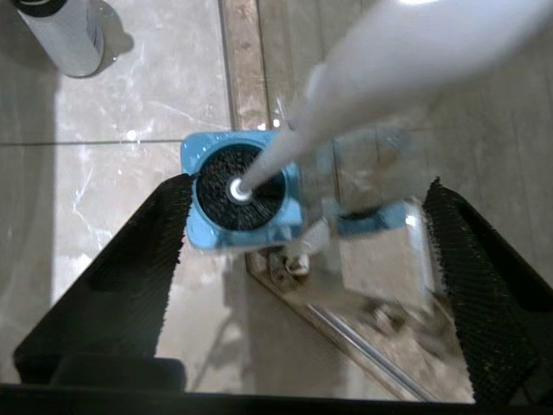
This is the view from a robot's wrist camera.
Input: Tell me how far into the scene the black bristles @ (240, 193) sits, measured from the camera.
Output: Seen from the camera, the black bristles @ (240, 193) lies at a depth of 13.1in.
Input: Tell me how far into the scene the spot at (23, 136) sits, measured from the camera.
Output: Seen from the camera, the spot at (23, 136) lies at a depth of 17.7in.
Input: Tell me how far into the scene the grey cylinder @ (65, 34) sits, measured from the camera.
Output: Seen from the camera, the grey cylinder @ (65, 34) lies at a depth of 15.3in.
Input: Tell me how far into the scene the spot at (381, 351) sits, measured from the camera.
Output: Seen from the camera, the spot at (381, 351) lies at a depth of 18.9in.
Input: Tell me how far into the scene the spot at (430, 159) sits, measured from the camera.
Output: Seen from the camera, the spot at (430, 159) lies at a depth of 21.7in.
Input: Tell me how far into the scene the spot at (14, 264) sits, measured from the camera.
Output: Seen from the camera, the spot at (14, 264) lies at a depth of 17.0in.
